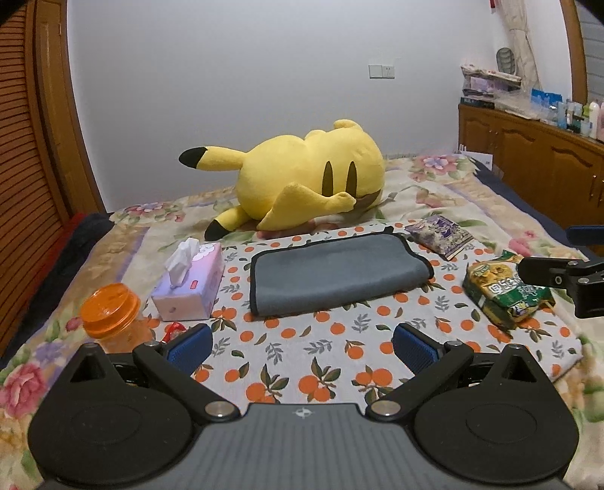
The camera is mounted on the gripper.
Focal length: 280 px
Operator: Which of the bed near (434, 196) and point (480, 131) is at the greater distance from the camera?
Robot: point (480, 131)
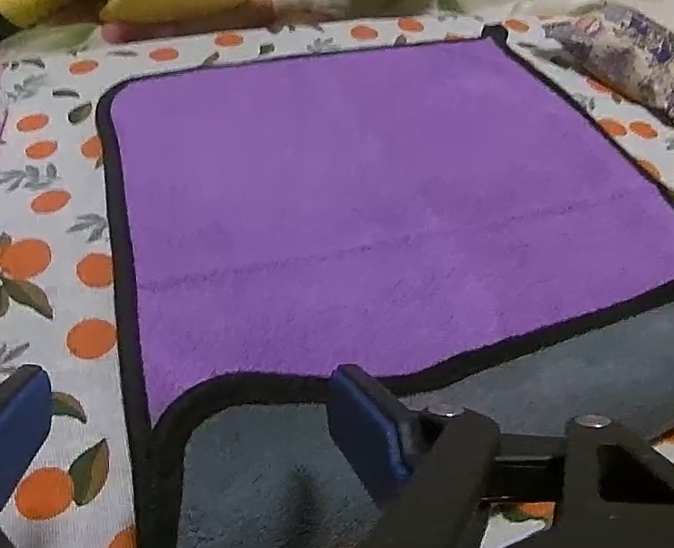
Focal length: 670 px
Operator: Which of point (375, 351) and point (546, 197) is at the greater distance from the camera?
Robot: point (546, 197)
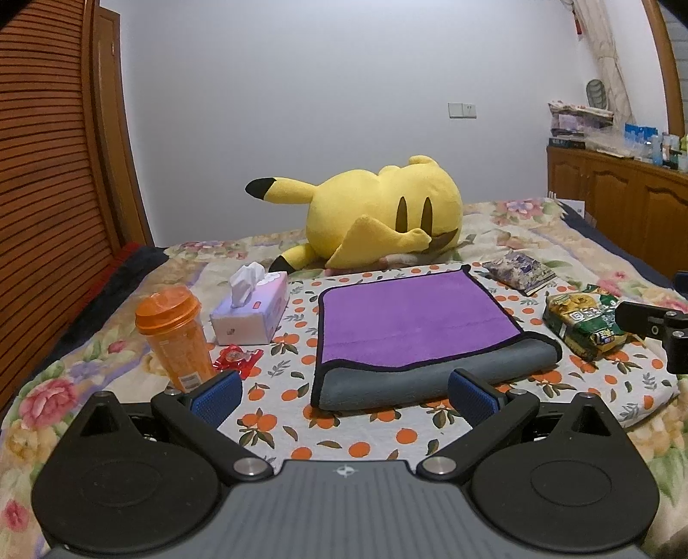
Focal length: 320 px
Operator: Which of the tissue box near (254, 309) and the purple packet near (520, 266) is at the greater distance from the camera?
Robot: purple packet
